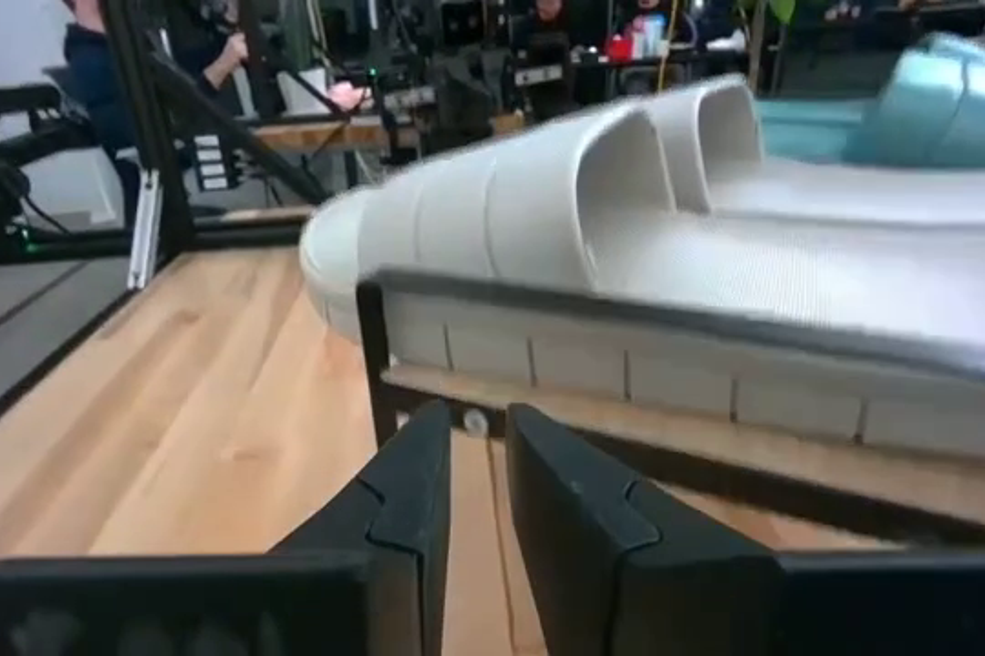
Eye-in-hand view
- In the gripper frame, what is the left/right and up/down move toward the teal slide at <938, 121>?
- Right: 20.5 cm; up: 4.8 cm.
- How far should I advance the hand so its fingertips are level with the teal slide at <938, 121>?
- 17.2 cm.
